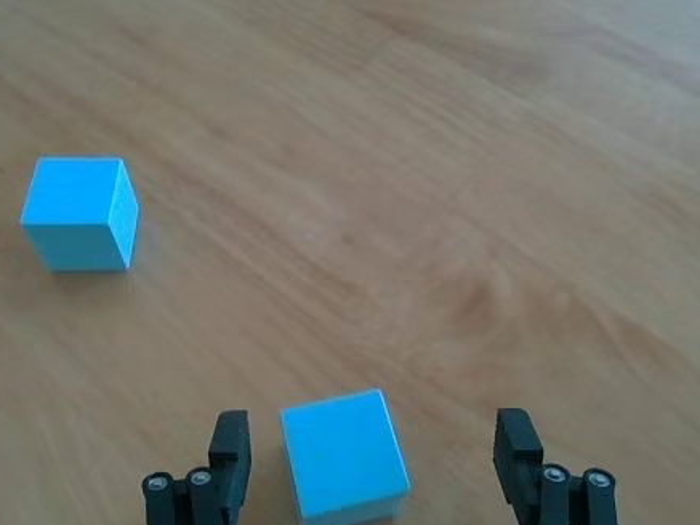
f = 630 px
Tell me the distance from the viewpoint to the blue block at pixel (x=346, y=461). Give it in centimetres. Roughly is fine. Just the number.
17
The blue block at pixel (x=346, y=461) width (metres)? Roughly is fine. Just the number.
0.03
